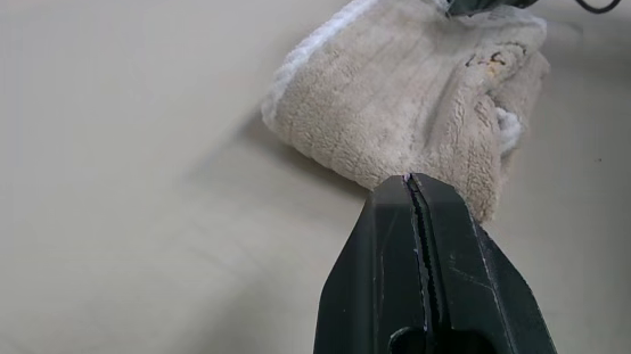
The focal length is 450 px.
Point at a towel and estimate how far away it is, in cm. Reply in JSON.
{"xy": [399, 87], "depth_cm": 20.8}
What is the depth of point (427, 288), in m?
0.063
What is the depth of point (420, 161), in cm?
17.6
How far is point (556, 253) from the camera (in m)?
0.162
